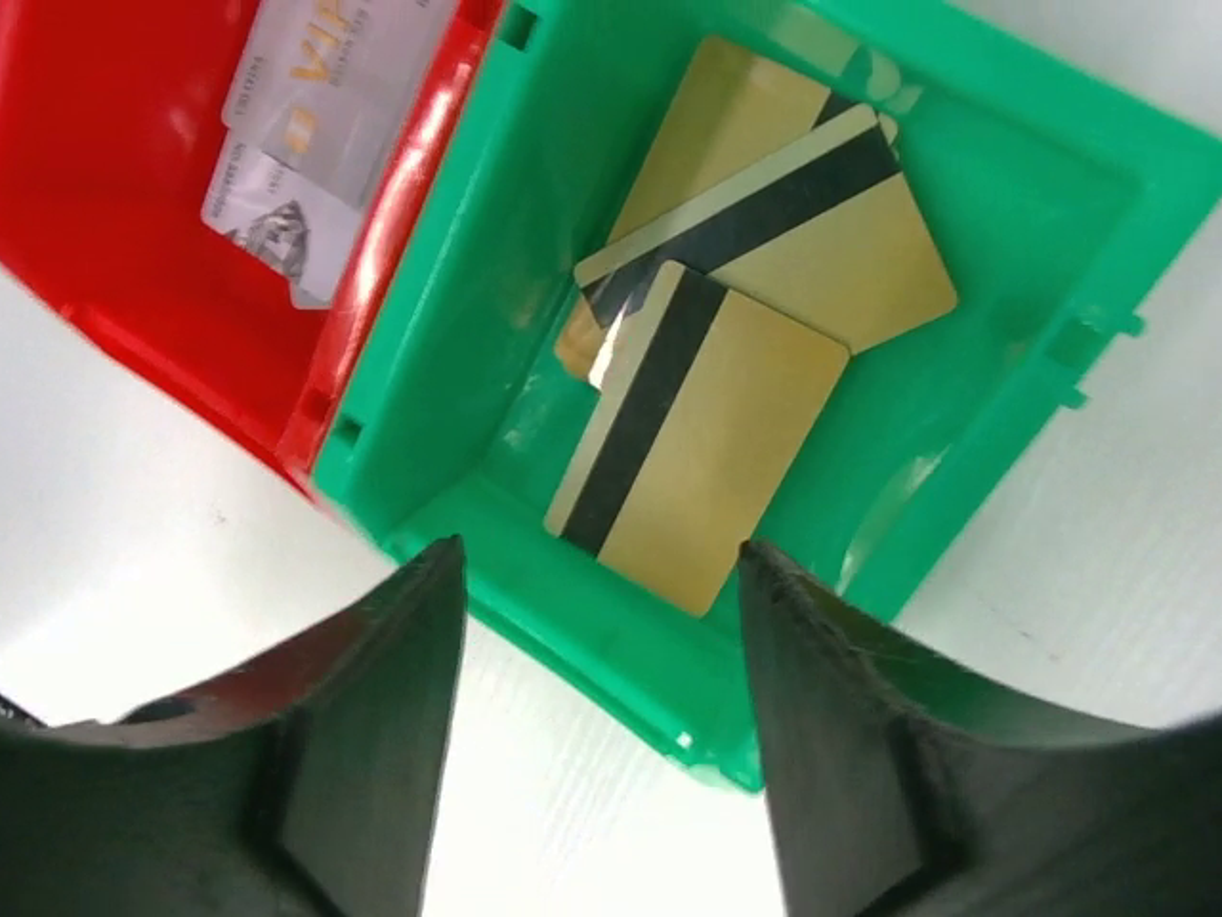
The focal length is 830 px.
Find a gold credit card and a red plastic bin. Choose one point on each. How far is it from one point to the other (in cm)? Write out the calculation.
Gold credit card: at (722, 371), depth ≈ 22.0 cm
Red plastic bin: at (92, 132), depth ≈ 21.8 cm
Gap across the image ≈ 18.0 cm
Depth gap = 22.0 - 21.8 = 0.2 cm
Distance = sqrt(gap across the image^2 + depth gap^2) = sqrt(18.0^2 + 0.2^2) = 18.0 cm
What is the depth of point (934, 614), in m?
0.23
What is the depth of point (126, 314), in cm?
24.6
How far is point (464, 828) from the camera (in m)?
0.30
